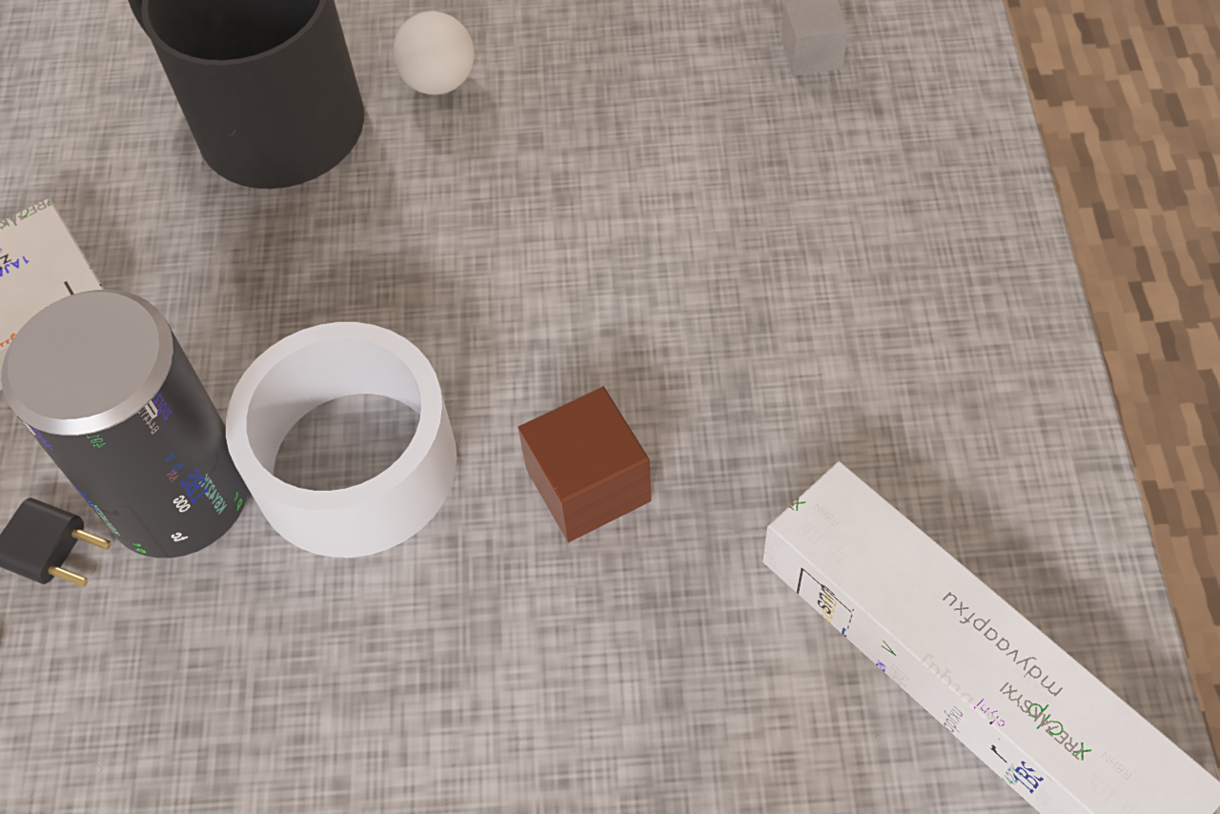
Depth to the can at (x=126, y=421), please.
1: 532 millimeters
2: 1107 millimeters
1
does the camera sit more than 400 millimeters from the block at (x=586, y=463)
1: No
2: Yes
2
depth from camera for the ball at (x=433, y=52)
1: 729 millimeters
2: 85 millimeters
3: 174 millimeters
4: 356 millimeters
1
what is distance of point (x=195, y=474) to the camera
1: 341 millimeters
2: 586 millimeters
2
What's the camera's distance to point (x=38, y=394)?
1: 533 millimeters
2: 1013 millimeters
1
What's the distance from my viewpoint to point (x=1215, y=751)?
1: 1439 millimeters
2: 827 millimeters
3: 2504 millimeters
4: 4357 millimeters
1
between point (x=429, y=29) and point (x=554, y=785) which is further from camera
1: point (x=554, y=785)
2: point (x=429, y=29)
2
